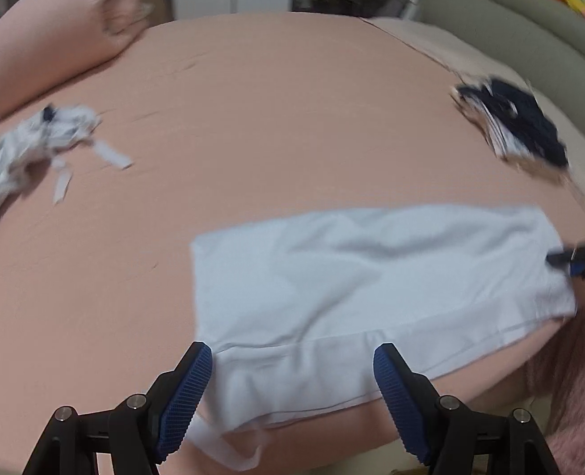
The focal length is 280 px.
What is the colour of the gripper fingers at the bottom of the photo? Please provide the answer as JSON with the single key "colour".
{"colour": "black"}
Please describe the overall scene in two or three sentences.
A piece of pale fabric lies folded across a broad, peach-coloured surface. Other bundles of cloth rest near the left and upper right edges of the view. Two dark gripper fingers extend into the view from the bottom.
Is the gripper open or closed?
The gripper is open.
Which is closer: the surface at <477, 290>, the peach sheet at <273, 115>?
the surface at <477, 290>
Can you tell how far the pale blue-white garment at <363, 280> is from the camera?
approx. 210 millimeters
